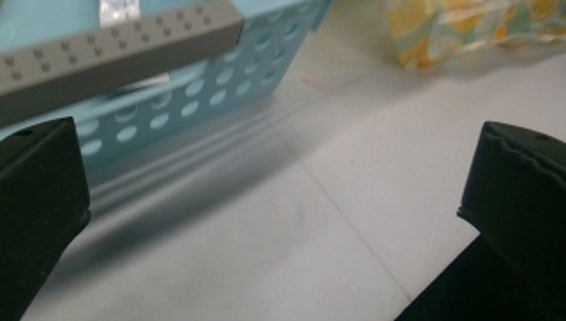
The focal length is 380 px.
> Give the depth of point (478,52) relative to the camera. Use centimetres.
It's roughly 29.0 cm from the lens.
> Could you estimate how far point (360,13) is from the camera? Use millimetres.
273 mm, roughly.
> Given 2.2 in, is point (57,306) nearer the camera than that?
no
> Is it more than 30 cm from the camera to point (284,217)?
no
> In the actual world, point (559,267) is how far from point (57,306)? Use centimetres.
15.1 cm or so.
